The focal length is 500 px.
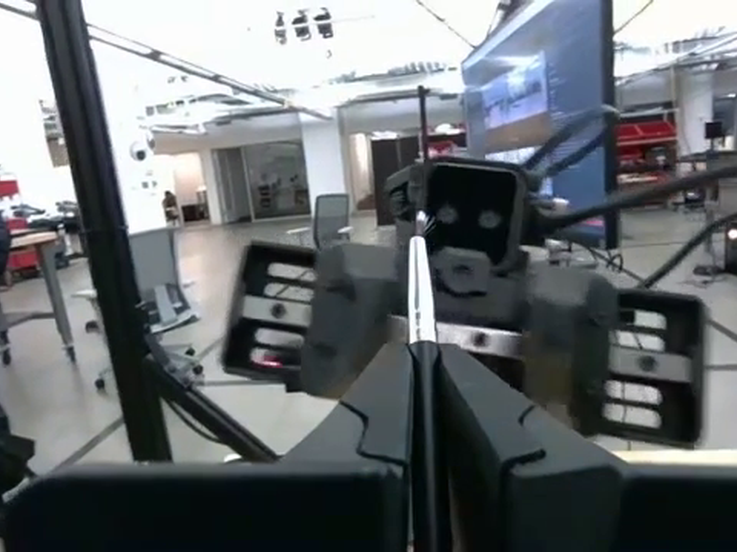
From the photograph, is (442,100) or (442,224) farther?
(442,100)

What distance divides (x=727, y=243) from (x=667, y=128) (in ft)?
5.193

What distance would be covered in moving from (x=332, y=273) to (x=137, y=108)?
430.8 centimetres

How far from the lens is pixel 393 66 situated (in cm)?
517.7

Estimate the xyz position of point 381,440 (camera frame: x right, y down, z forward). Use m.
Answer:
(0.002, 0.021, 0.064)

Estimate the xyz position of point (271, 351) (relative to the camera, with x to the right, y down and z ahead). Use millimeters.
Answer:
(-41, 32, 211)

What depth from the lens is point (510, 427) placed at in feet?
0.220

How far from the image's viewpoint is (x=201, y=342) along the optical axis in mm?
3549

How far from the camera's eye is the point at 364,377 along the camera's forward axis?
8.5cm

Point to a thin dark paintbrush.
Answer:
(423, 126)

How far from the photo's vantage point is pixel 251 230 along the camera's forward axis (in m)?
5.348

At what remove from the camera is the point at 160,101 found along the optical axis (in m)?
5.170

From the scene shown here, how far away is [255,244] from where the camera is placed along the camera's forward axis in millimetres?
219

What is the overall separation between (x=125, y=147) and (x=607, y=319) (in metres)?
4.168

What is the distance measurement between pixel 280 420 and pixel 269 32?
13.185 ft

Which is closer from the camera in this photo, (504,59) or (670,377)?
(670,377)

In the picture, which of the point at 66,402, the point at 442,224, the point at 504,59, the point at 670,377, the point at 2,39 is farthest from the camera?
the point at 2,39

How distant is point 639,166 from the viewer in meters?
5.432
